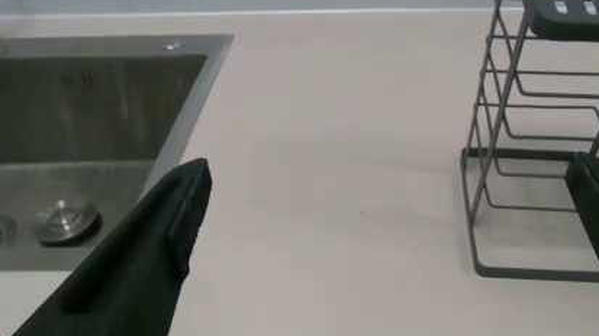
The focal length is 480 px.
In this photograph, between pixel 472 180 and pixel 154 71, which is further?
pixel 154 71

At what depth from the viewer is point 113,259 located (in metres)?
0.093

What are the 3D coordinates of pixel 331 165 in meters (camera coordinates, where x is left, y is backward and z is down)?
(-0.033, -0.469, -0.002)

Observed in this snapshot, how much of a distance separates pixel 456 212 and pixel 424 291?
0.305ft

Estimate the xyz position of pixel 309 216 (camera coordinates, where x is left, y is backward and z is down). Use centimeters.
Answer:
(-1.0, -41.8, 4.3)

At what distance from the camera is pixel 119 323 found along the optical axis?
8.0cm

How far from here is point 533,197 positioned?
407 mm

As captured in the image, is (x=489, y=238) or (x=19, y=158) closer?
(x=489, y=238)

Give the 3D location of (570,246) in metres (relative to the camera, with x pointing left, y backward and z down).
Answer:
(-0.222, -0.360, 0.064)

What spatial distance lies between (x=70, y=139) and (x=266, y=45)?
1.074 feet

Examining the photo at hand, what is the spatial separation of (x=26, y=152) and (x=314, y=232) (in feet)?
1.853

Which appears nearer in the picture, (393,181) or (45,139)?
(393,181)

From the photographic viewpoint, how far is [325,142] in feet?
1.637

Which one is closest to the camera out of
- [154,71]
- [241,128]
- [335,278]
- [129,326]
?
[129,326]

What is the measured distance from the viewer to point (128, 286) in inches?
3.43

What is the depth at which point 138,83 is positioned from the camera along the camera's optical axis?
2.287ft

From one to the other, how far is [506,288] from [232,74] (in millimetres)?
429

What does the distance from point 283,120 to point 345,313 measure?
258mm

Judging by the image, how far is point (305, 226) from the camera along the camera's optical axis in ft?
1.341

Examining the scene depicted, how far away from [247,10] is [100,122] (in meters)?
0.279

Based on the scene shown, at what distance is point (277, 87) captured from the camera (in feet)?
1.943

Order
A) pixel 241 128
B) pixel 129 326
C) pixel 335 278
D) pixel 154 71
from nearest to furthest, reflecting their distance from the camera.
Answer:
pixel 129 326 → pixel 335 278 → pixel 241 128 → pixel 154 71

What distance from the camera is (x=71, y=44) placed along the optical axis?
72.2 centimetres
